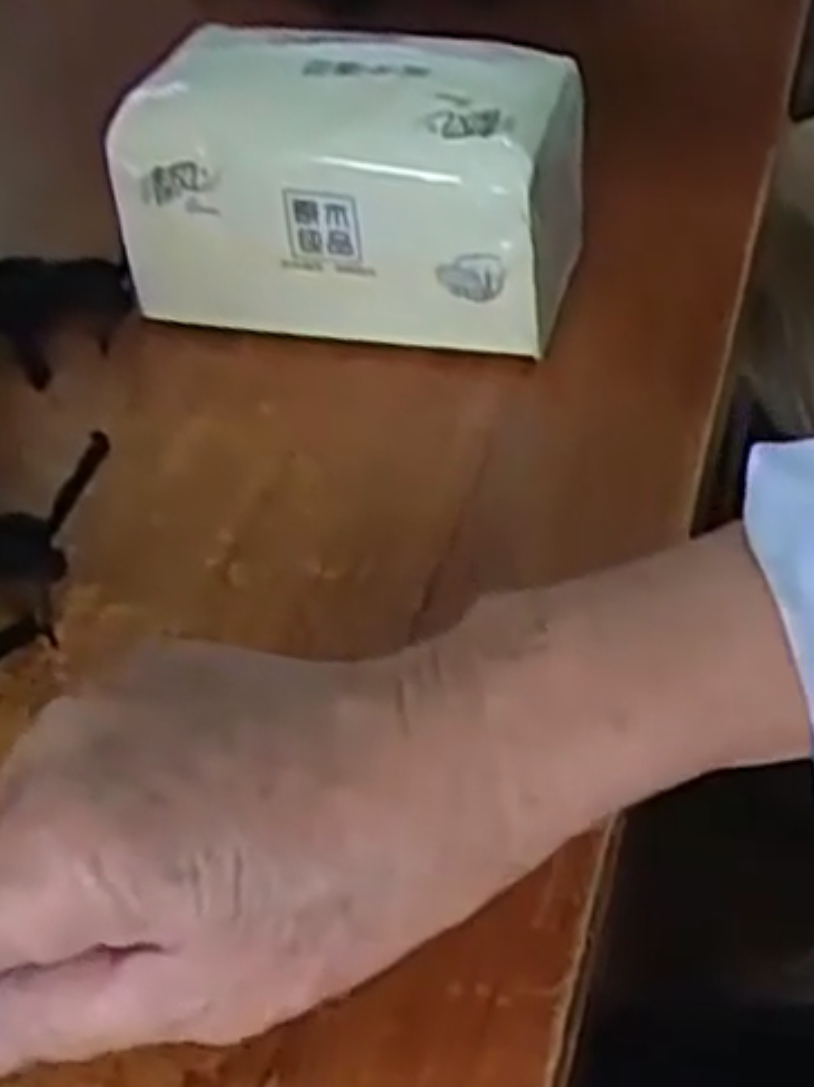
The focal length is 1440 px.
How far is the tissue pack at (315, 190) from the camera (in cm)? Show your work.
Edge pixels: (104, 159), (583, 205)
Physical size ≈ 15.8 cm
Size in the image = √((583 − 104)² + (205 − 159)²) = 481 px
Distance = focal length × physical size ÷ size in the image = 1440 × 15.8 ÷ 481 = 47.3 cm
